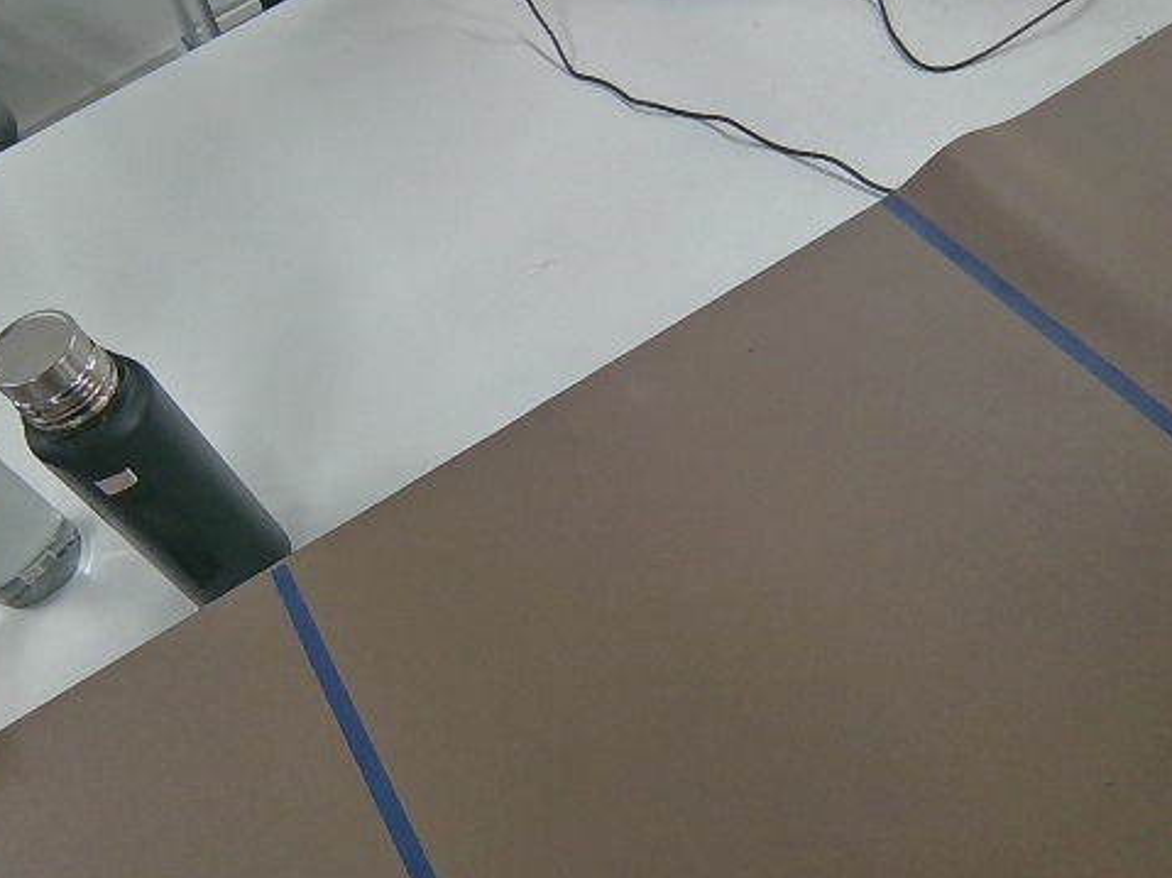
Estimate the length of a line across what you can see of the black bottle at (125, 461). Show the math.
Physical span ~ 6.6 cm
Edge pixels: (86, 501), (178, 409)
Span in the image = sqrt((178 - 86)**2 + (501 - 409)**2) = 130 px
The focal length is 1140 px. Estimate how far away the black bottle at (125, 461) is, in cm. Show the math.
Depth = focal length * physical span / span in the image = 1140 * 6.6 / 130 = 57.9 cm
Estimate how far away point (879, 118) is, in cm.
84.9
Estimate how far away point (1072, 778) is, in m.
0.460
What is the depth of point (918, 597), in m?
0.518
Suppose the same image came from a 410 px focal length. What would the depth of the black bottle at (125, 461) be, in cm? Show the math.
Depth = focal length * physical span / span in the image = 410 * 6.6 / 130 = 20.8 cm
